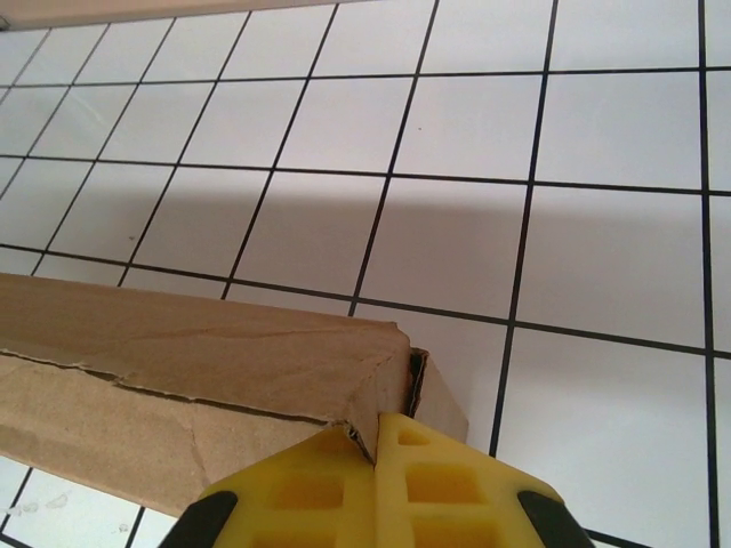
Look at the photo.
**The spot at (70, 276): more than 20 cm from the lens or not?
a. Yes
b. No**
a.

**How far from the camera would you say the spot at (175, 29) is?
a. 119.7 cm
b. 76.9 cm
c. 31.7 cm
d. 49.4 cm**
d.

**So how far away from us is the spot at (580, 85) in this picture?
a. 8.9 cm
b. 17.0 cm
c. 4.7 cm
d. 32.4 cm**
d.

